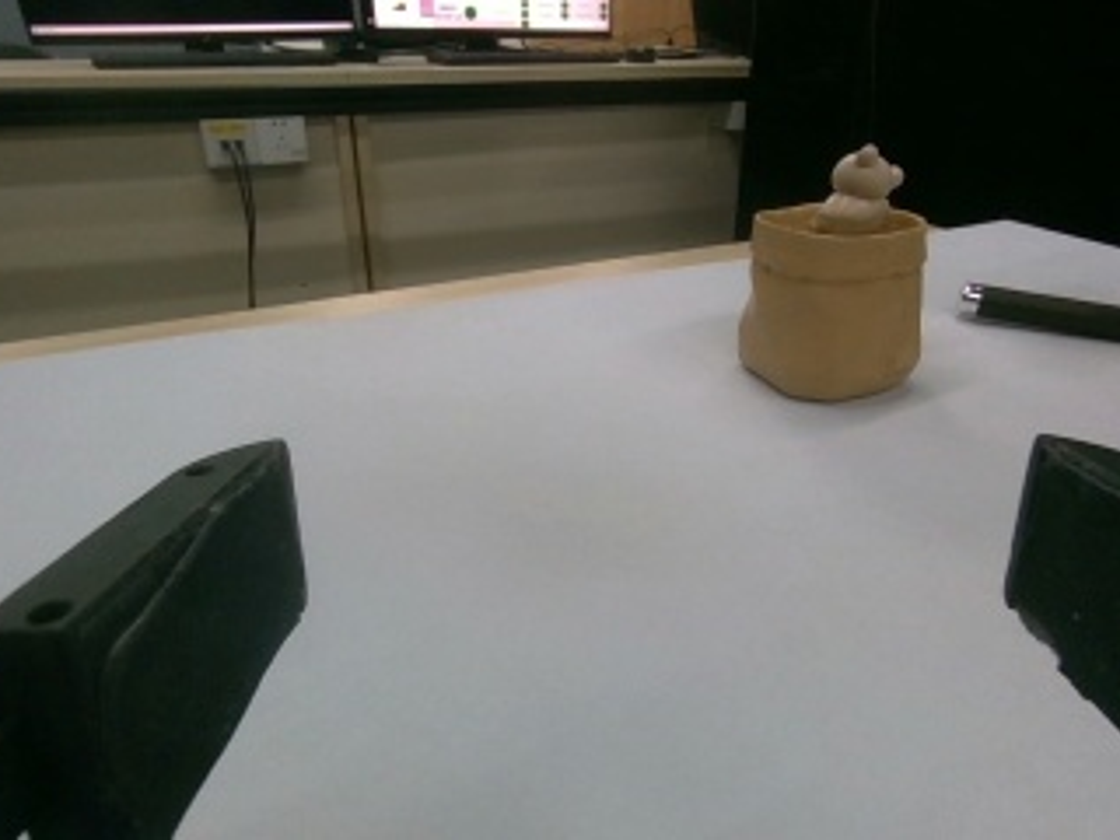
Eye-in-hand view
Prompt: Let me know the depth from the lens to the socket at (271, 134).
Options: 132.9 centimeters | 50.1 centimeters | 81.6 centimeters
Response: 132.9 centimeters

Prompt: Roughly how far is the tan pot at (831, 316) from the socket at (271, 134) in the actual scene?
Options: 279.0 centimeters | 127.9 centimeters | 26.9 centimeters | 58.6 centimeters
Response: 127.9 centimeters

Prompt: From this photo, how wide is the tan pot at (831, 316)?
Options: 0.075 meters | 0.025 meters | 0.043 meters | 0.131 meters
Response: 0.075 meters

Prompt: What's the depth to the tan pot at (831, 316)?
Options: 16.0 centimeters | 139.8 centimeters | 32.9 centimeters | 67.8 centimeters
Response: 32.9 centimeters

